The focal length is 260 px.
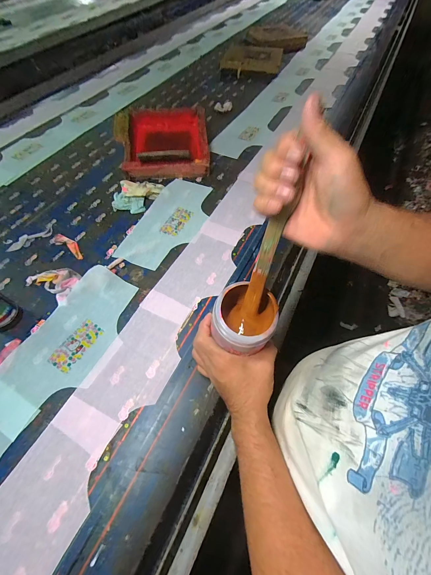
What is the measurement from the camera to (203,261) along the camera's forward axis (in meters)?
0.598

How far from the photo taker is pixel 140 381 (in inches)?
17.95

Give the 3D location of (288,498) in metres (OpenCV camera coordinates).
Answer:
(0.084, 0.243, 0.295)

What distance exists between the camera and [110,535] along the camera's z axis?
1.156ft

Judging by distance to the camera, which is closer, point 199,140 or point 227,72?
point 199,140

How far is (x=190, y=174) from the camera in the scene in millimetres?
760

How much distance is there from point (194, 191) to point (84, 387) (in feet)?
1.868

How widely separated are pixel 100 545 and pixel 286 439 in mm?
291

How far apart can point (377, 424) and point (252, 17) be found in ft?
8.685

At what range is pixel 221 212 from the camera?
69.0cm

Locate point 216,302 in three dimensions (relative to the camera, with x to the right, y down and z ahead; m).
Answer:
(0.002, 0.022, 0.366)

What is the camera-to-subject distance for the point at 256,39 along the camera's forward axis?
137.4 cm

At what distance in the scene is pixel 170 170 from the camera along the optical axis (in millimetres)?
751

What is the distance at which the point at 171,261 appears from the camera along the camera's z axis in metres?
0.604

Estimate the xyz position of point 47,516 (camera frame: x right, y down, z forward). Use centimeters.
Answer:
(-23.7, 32.4, 36.0)

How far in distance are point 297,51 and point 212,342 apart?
1.750 metres

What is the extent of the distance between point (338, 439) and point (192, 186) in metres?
0.698

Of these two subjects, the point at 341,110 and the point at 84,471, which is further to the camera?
the point at 341,110

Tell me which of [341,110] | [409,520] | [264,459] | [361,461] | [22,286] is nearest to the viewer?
[409,520]

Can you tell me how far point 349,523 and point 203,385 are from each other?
27.7 cm

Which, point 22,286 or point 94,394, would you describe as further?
point 22,286

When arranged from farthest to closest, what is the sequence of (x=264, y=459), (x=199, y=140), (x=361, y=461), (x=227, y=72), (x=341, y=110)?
(x=227, y=72), (x=341, y=110), (x=199, y=140), (x=264, y=459), (x=361, y=461)

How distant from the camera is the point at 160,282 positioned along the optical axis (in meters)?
0.571
